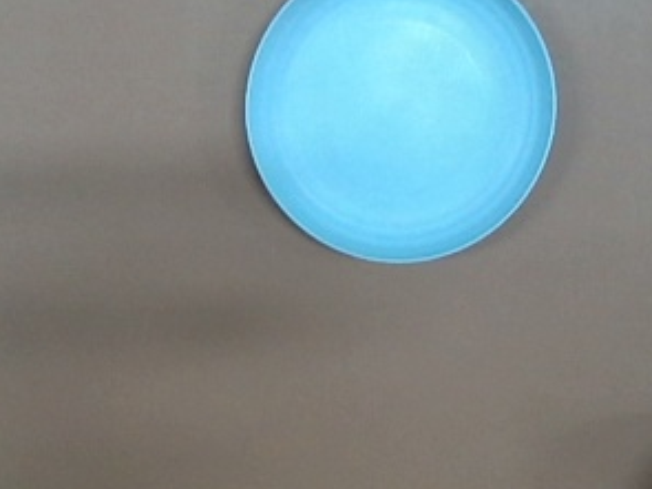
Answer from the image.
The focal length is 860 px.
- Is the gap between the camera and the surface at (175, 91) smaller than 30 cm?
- Nope.
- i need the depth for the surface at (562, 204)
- ~58.7 cm.
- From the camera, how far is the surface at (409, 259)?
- ~58.4 cm.
